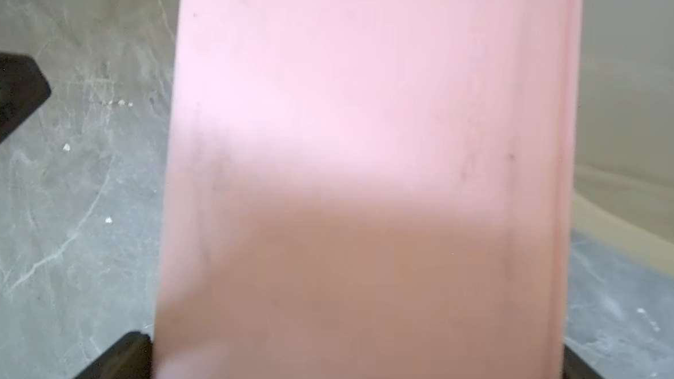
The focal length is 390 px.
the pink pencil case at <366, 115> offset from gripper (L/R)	Right: 0.7 cm.
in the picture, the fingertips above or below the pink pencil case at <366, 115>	Below.
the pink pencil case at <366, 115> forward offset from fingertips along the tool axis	1.2 cm.
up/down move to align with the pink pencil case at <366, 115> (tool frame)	Up: 5.4 cm.
